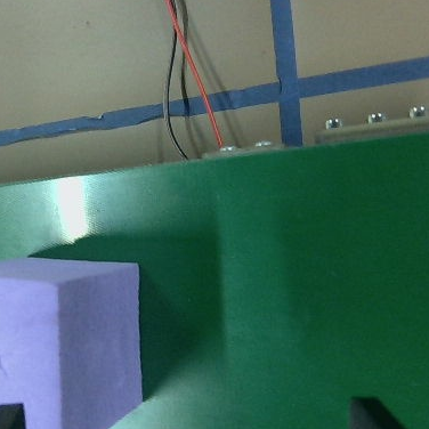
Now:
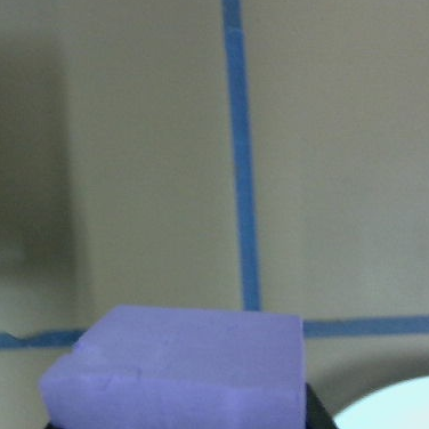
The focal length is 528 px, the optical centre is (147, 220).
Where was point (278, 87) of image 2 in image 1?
out of view
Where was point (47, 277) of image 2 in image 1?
out of view
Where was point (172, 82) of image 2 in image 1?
out of view
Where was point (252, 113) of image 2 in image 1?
out of view
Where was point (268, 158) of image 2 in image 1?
out of view
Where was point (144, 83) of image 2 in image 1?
out of view
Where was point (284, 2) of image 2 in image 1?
out of view
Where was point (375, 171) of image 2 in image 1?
out of view
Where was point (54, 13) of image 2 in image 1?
out of view
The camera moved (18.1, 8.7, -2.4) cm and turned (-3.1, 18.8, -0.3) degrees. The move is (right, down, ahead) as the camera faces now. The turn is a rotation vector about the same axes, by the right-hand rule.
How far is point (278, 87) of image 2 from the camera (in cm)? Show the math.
Match in image 1: out of view, so can't triangulate
Estimated depth ≈ 27.8 cm
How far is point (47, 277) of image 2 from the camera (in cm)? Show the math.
Match in image 1: out of view, so can't triangulate
Estimated depth ≈ 29.3 cm
